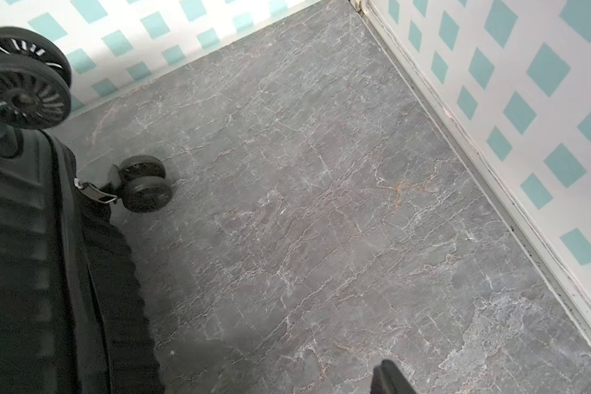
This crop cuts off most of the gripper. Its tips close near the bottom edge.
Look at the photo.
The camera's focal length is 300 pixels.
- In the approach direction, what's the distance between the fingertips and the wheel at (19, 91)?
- Around 157 mm.
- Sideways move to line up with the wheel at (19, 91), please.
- Left by 196 mm.
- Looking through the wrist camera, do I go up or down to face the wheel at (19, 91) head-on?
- Up.
